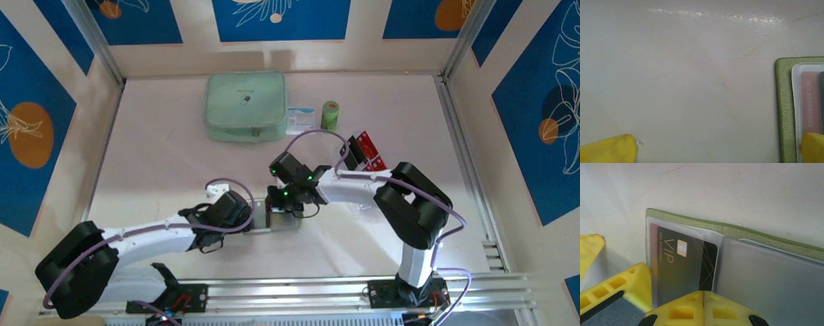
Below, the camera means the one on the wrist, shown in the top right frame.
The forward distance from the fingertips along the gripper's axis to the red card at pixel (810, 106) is 1.5 cm.
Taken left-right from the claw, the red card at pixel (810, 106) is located 5.7 cm right.
